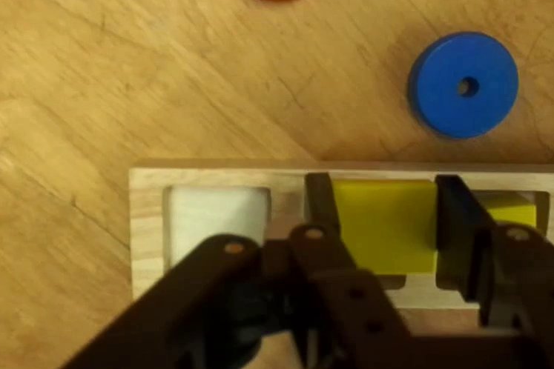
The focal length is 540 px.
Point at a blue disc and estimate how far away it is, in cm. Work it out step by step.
Location: (464, 73)
Edges: (425, 123), (503, 46)
Size in the image = sqrt((503 - 425)^2 + (123 - 46)^2) = 110 px
Physical size: about 3.7 cm
Distance = focal length * physical size / size in the image = 540 * 3.7 / 110 = 18.2 cm
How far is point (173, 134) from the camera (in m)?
0.202
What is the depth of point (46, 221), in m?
0.207
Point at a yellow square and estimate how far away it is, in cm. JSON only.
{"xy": [385, 207], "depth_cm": 16.5}
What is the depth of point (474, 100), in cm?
19.1
